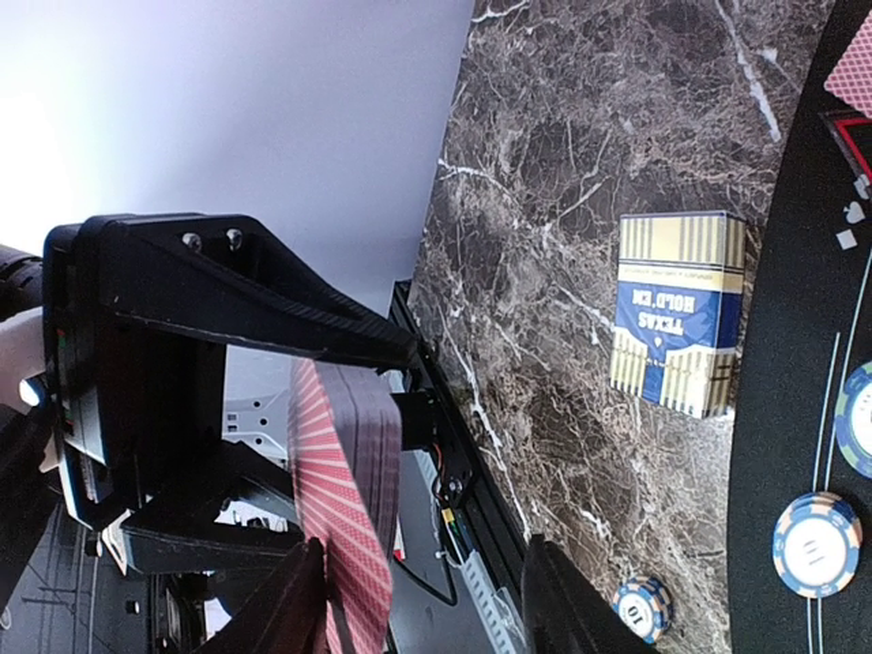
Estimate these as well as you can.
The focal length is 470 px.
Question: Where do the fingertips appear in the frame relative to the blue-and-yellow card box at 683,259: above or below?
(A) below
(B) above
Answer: (A)

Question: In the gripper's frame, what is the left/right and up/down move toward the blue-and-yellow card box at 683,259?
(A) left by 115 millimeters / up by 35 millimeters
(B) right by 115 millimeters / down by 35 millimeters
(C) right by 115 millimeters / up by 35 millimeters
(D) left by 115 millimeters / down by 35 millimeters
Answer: (C)

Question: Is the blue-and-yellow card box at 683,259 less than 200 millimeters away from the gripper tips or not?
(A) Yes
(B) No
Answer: (A)

